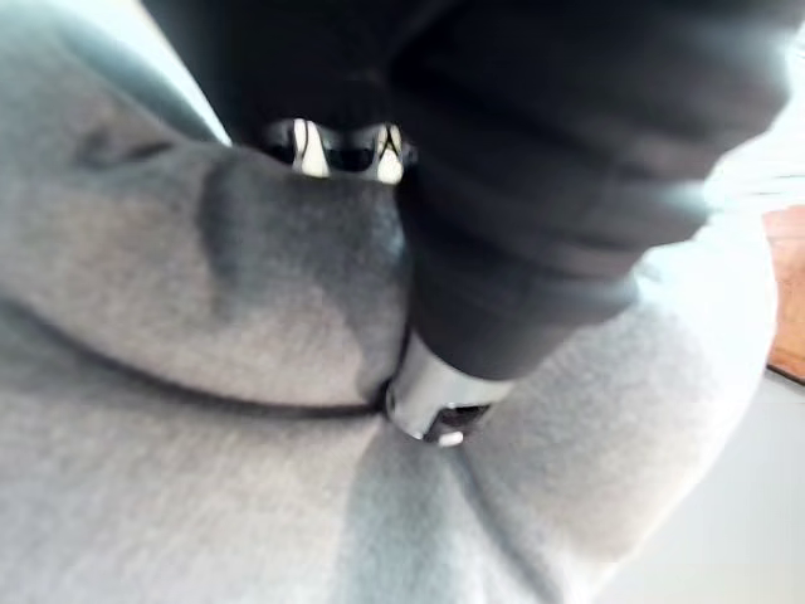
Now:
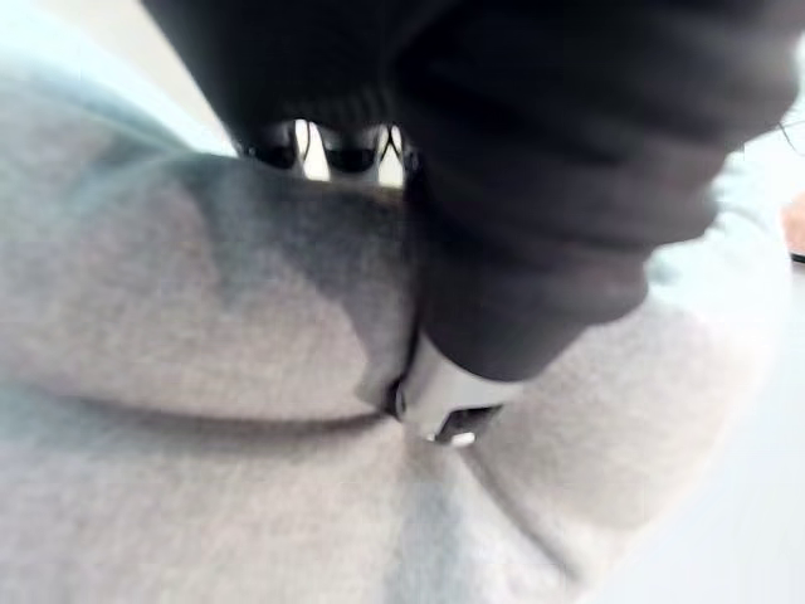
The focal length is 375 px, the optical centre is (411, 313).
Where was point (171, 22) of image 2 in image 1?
on the gripper
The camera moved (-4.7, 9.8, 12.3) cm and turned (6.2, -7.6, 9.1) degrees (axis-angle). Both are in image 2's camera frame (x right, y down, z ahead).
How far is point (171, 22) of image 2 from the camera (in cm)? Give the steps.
In image 1: it moves with the camera, so can't triangulate
Depth: about 7.2 cm
